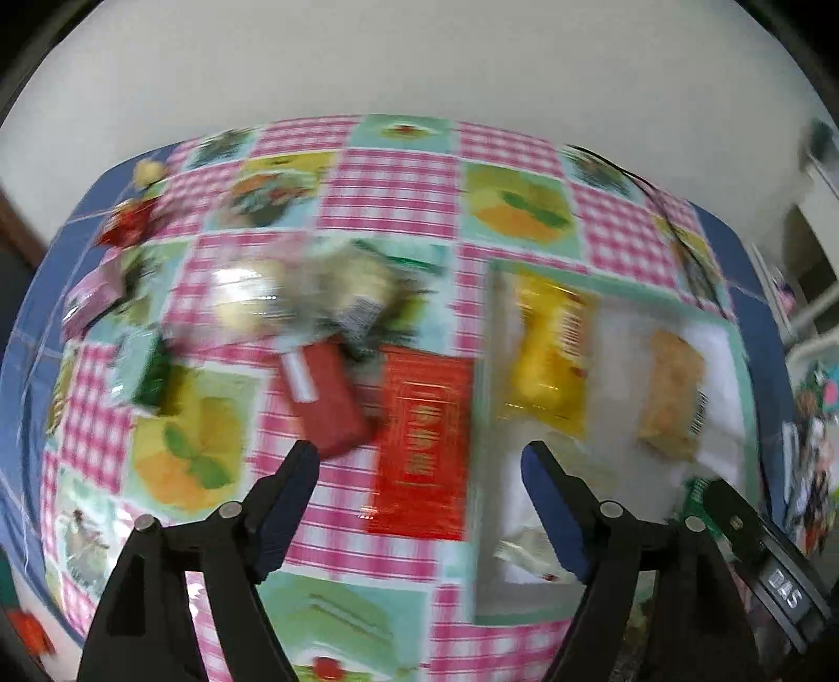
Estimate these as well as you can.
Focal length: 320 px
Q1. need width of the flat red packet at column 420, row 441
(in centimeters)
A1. 5.4 cm

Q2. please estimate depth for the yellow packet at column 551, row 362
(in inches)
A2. 6.6 in

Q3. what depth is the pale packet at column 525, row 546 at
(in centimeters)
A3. 15.8 cm

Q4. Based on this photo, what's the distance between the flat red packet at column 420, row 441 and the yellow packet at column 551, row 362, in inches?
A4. 3.4 in

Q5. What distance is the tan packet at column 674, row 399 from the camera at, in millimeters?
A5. 176 mm

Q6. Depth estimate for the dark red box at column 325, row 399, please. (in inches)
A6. 6.9 in

